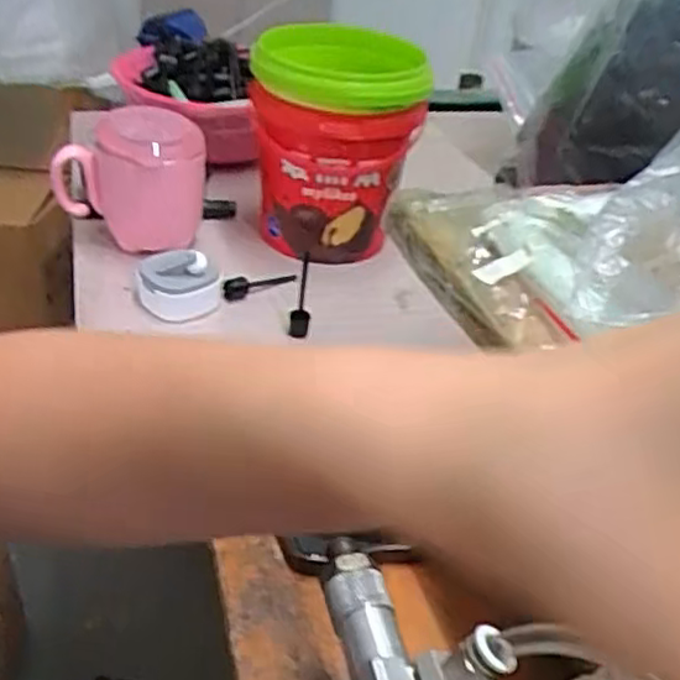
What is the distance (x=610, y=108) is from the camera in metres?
0.461

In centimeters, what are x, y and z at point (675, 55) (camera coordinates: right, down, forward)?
(19.8, -16.8, 46.6)

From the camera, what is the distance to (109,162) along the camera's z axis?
57.0cm

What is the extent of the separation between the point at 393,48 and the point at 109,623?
0.877 metres

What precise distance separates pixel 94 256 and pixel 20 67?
133.0 centimetres

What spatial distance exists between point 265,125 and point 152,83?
0.234 meters

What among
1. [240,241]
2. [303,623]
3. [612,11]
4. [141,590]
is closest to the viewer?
[303,623]

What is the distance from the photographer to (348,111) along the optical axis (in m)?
0.529

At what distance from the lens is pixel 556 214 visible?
14.82 inches

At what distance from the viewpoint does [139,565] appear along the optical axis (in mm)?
1083

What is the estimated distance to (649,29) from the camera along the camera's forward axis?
0.445 metres

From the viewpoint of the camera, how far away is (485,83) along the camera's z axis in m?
1.012

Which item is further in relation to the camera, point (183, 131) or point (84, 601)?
point (84, 601)

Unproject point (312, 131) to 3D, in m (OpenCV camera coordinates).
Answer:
(-0.019, -0.144, 0.542)

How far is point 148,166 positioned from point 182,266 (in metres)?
0.085

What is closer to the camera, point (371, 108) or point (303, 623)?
point (303, 623)

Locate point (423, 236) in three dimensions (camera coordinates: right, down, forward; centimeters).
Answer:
(4.1, -5.0, 38.2)

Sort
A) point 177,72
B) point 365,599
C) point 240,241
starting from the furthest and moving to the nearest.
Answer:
point 177,72
point 240,241
point 365,599

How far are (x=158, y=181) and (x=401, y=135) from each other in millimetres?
178

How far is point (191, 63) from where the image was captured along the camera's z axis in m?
0.742

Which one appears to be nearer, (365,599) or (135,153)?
(365,599)

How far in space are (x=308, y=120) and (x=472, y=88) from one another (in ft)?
1.765

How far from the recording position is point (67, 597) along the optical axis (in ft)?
3.615
